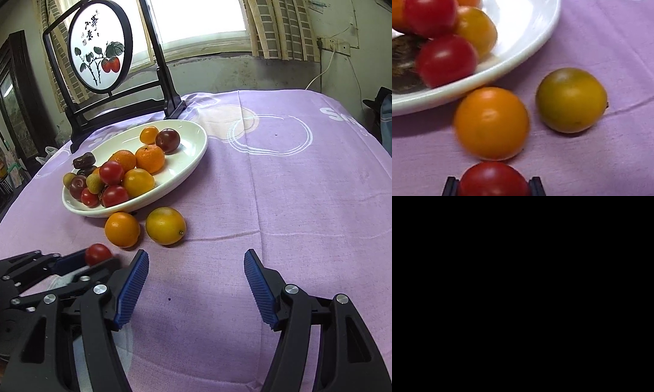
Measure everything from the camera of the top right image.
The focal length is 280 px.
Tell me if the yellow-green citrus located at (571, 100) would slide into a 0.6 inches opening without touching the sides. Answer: no
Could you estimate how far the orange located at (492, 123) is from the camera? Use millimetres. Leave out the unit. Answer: 129
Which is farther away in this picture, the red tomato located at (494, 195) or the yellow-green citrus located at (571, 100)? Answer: yellow-green citrus
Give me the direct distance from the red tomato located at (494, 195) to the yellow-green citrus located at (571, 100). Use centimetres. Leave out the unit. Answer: 7.0
